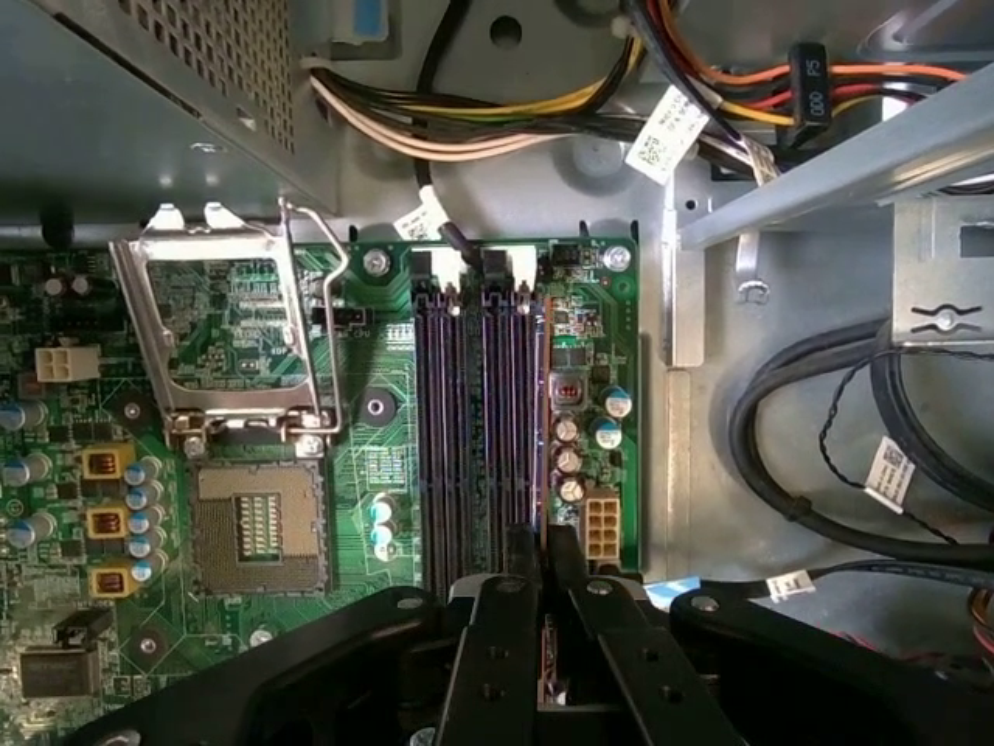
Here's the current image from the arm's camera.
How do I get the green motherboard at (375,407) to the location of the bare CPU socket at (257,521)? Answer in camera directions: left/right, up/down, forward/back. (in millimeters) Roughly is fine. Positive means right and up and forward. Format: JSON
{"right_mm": -37, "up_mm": -35, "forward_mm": 2}
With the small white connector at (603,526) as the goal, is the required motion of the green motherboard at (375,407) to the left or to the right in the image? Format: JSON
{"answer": "right"}
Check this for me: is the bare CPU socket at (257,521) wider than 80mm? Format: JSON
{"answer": false}
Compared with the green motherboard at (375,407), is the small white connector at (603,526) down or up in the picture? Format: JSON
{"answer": "down"}
